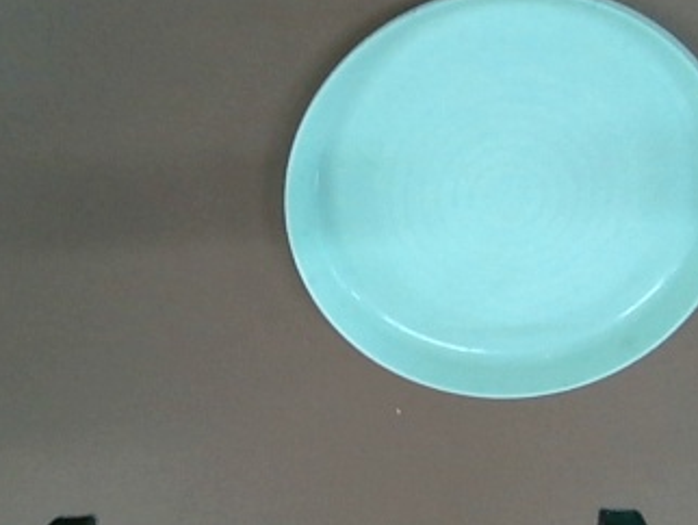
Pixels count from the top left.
distance from camera to the spot at 636,231 (cm) = 35.1
distance from camera to the spot at 68,369 (cm) = 41.1
distance from camera to the spot at 521,465 (cm) = 42.2
distance from camera to the spot at 358,434 (cm) = 41.9
distance from camera to the spot at 337,9 (cm) = 31.7
distance from camera to the spot at 181,18 (cm) = 32.3
the spot at 592,94 distance from viewpoint (cm) = 32.3
direct distance the spot at 181,18–the spot at 337,9 (cm) = 6.0
